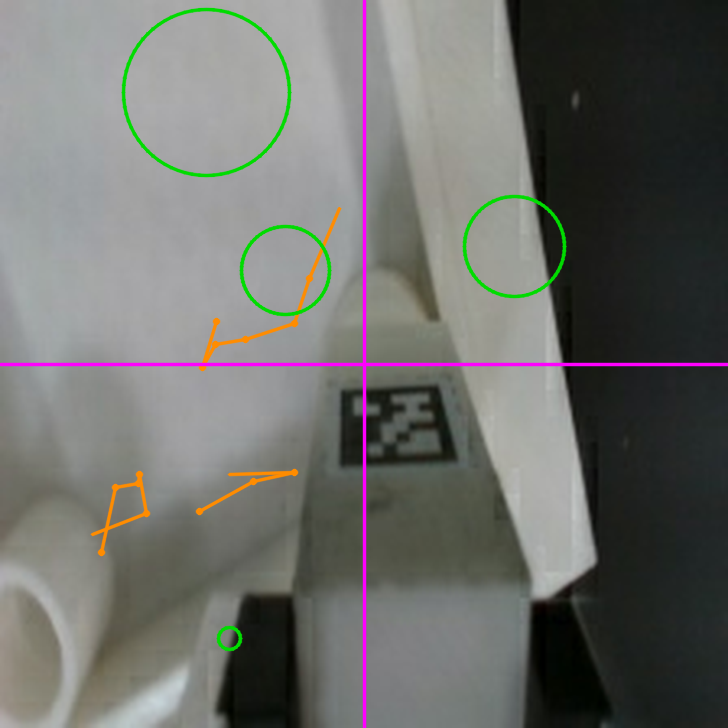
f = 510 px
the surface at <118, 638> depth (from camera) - 17 centimetres
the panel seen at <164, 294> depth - 16 centimetres
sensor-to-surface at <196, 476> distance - 17 centimetres
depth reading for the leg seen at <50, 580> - 15 centimetres
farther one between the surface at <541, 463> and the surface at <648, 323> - the surface at <648, 323>
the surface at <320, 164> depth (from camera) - 15 centimetres
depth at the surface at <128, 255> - 16 centimetres
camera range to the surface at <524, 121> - 15 centimetres
